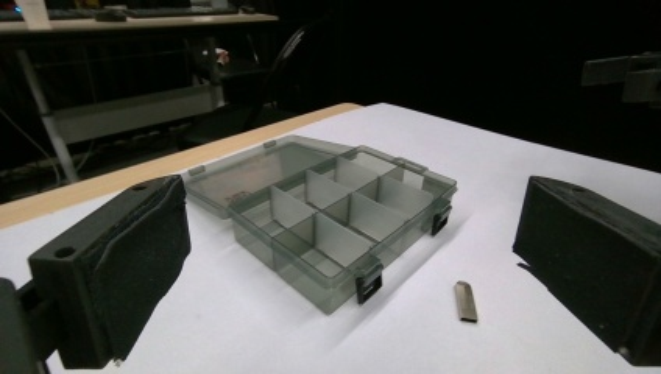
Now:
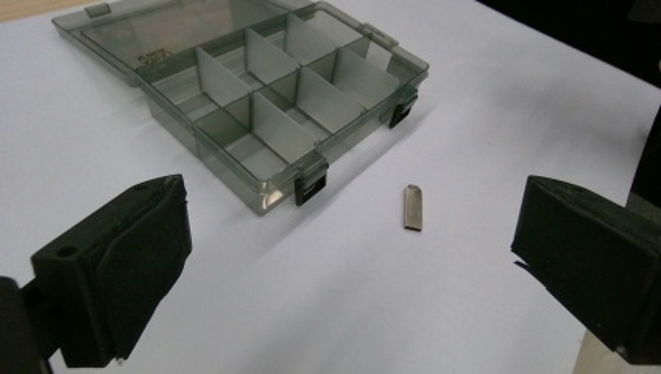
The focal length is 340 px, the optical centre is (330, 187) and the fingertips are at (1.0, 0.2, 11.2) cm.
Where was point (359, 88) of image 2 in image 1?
[400, 205]
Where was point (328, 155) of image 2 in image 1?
[381, 257]
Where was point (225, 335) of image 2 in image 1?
out of view
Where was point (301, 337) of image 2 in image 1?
out of view
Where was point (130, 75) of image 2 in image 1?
[222, 210]
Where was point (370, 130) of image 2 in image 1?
[414, 238]
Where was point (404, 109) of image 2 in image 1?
[442, 218]
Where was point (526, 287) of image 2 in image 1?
out of view
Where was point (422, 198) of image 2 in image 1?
[473, 292]
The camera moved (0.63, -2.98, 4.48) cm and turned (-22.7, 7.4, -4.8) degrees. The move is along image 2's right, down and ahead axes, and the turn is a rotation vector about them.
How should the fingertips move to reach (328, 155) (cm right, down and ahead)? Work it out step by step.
Match in image 1: (381, 257)
Lens distortion: small
Corrected for the turn = (381, 257) rotated by (22.7, -7.4, 4.8) degrees = (336, 123)
Shift in y = 123 − 155 = -32 px
Pixels from centre = 123 − 187 = -64 px
Depth = (focal length × move down − pixels from centre × move ahead) ÷ shift = (340 × (-2.98) − (-64) × 4.48) ÷ (-32) = (-1013.2 − (-286.72)) ÷ (-32) = -726.48 ÷ (-32) = 22.7 cm
Right of the camera = (x − centre x) × depth ÷ focal length = (328 − 330) × 22.7 ÷ 340 = -0.1 cm
Down from the camera = (y − centre y) × depth ÷ focal length = (155 − 187) × 22.7 ÷ 340 = -2.1 cm
From the fingertips = (right, down, depth) − fingertips = (-0.1, -2.1, 22.7) − (1.0, 0.2, 11.2) = (-1.1, -2.3, 11.5) cm
Would closing now pinch that exact spot? no
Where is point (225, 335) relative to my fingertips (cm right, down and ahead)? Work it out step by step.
Match in image 1: out of view, so can't triangulate
Estimated depth ≈ 17.7 cm
Right of the camera = (x − centre x) × depth ÷ focal length = (225 − 330) × 17.7 ÷ 340 = -5.5 cm
Down from the camera = (y − centre y) × depth ÷ focal length = (335 − 187) × 17.7 ÷ 340 = 7.7 cm
From the fingertips = (right, down, depth) − fingertips = (-5.5, 7.7, 17.7) − (1.0, 0.2, 11.2) = (-6.5, 7.5, 6.5) cm
Would closing now pinch that exact spot? no
